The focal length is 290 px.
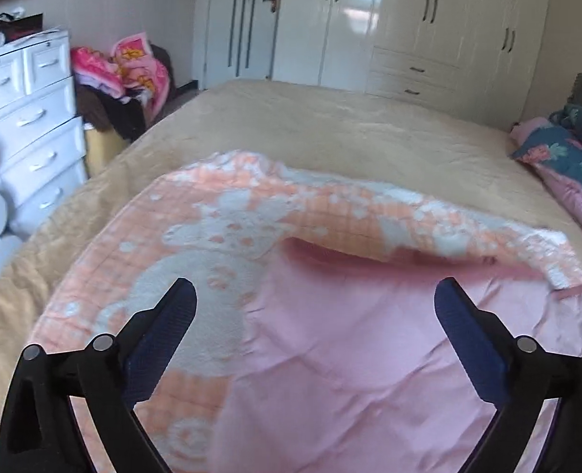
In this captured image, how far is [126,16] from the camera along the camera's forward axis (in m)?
1.39

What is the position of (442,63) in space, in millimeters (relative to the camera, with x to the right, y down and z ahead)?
(1236, -1398, 1879)

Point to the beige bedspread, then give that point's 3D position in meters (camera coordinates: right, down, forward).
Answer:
(362, 127), at (0.245, -0.375, 0.945)

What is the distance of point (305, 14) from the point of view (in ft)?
5.93

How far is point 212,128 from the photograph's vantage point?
0.78 meters

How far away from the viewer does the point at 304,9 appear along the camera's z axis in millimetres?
1780

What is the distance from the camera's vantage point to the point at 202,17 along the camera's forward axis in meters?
2.31

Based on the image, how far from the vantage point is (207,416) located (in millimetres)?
250

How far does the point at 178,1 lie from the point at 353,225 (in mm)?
2797

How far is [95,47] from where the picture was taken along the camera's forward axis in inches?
49.24

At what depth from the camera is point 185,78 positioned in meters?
2.64

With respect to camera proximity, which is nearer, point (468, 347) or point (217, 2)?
point (468, 347)

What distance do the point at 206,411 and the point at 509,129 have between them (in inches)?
120.44

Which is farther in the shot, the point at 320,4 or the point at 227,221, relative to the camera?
the point at 320,4

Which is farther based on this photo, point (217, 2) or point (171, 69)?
point (217, 2)

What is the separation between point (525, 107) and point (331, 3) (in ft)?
6.67

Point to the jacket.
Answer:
(362, 375)

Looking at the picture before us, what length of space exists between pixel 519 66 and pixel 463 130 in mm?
1639

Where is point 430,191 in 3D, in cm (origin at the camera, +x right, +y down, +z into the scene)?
(33.7, -10.3, 64.9)
